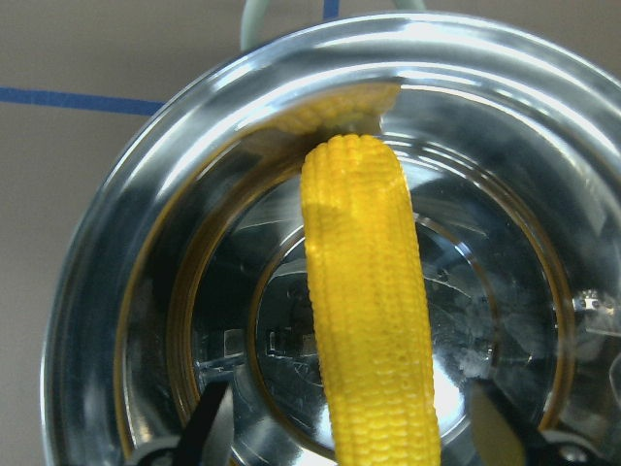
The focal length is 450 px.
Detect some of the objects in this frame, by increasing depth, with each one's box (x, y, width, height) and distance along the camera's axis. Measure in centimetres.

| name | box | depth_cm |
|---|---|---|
| yellow corn cob | [301, 135, 140, 331] | 18.2 |
| silver metal bowl | [42, 14, 579, 451] | 20.0 |

